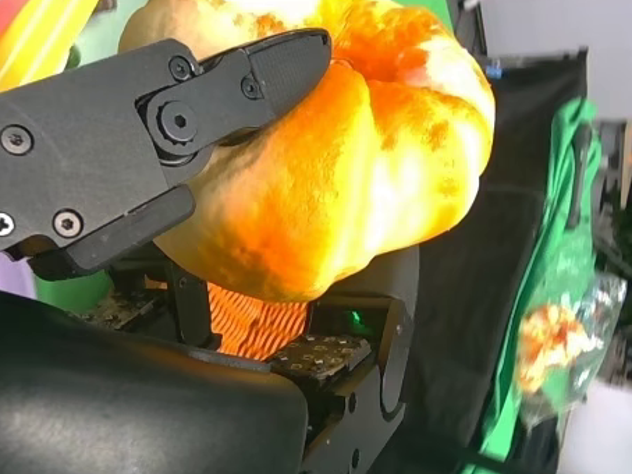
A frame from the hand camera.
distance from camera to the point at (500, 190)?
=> About 981 millimetres from the camera.
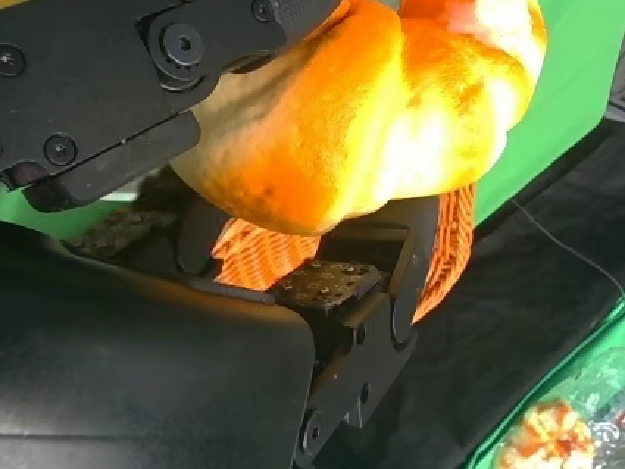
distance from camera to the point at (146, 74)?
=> About 74 millimetres from the camera.
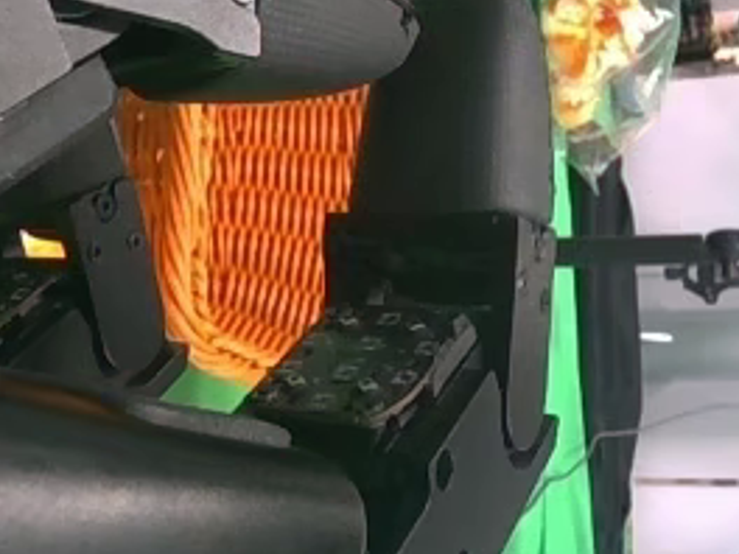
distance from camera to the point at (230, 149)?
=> About 524 millimetres from the camera.
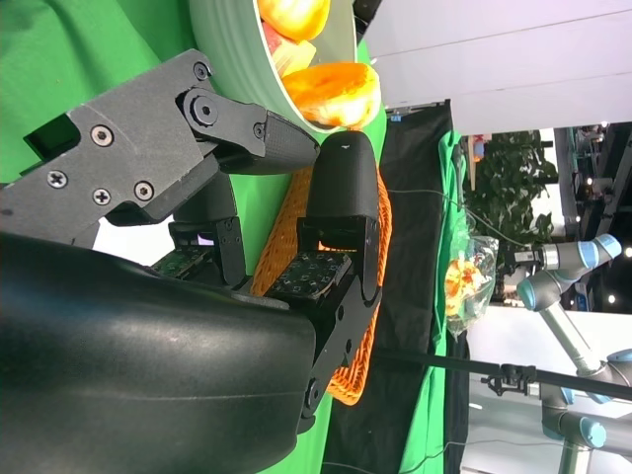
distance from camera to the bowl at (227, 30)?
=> About 272 millimetres from the camera.
